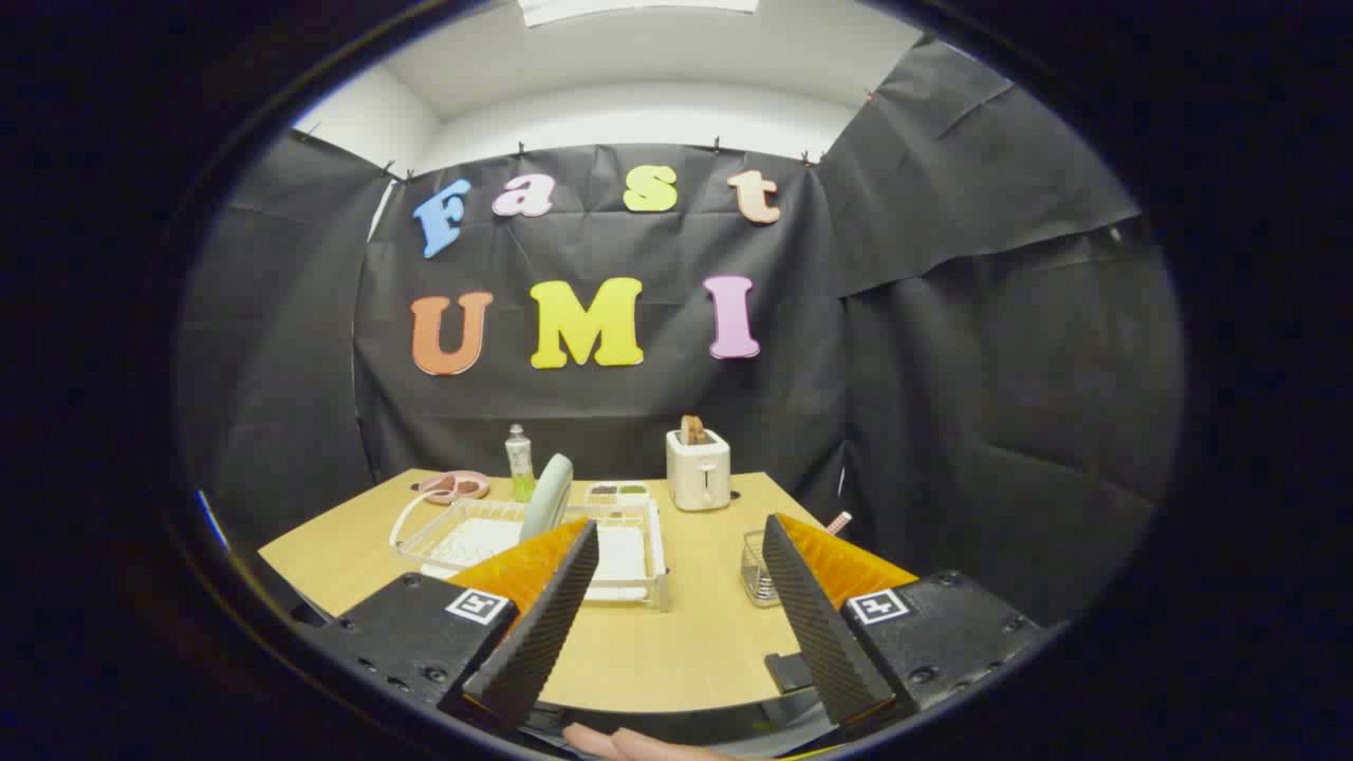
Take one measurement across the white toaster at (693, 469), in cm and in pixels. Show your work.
Actual span ≈ 13.1 cm
Endpoints: (667, 471), (728, 468)
Span in the image = sqrt((728 - 667)^2 + (471 - 468)^2) = 61 px
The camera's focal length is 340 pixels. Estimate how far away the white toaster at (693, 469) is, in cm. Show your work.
Depth = focal length * actual span / span in the image = 340 * 13.1 / 61 = 73.0 cm
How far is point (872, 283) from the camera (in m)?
0.897
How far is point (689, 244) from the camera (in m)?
1.059
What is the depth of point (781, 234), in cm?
108.1
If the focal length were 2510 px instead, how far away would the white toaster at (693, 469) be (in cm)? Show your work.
Depth = focal length * actual span / span in the image = 2510 * 13.1 / 61 = 539.0 cm
